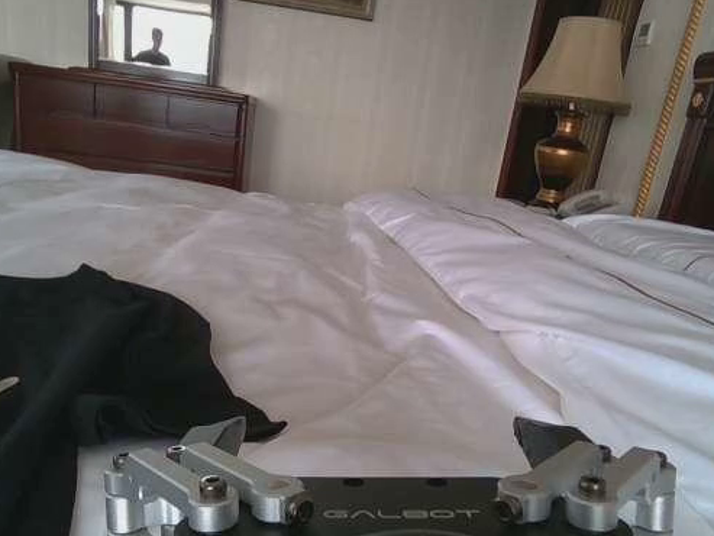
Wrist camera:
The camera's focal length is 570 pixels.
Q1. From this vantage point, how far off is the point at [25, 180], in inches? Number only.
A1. 44.3

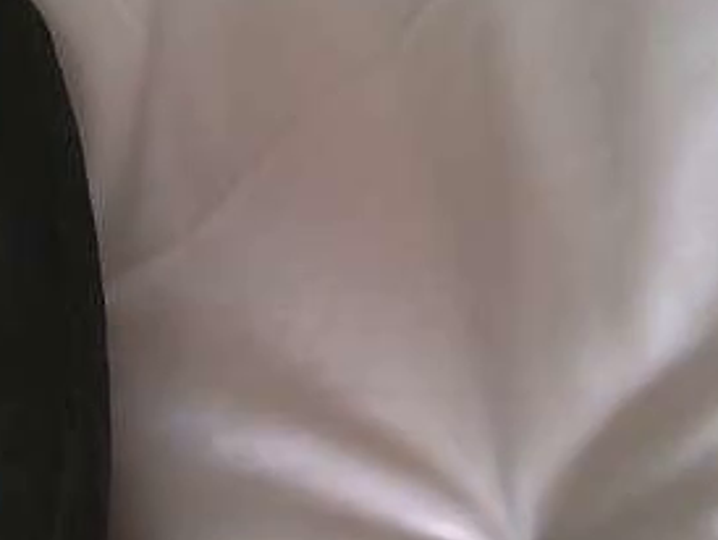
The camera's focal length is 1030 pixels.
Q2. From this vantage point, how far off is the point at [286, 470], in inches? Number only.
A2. 9.6

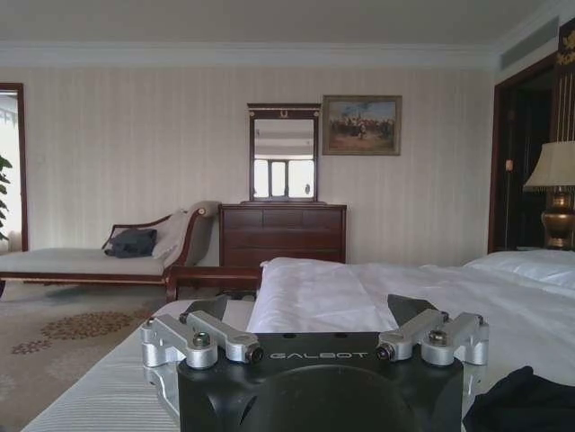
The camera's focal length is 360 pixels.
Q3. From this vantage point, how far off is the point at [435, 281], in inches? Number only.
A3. 50.6

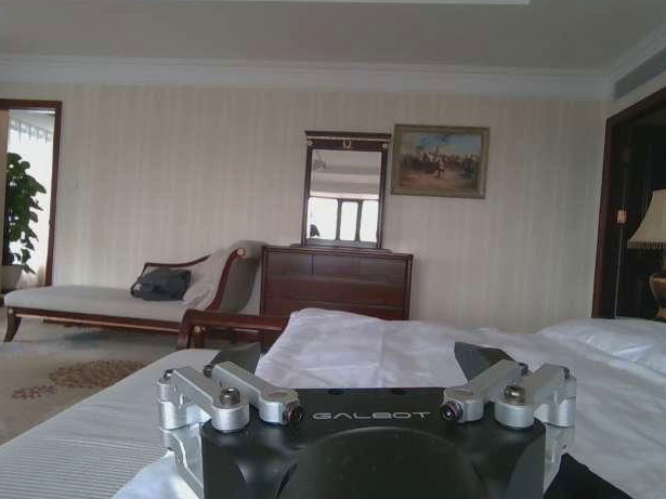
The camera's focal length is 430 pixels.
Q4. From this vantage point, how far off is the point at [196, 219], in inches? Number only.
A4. 151.2

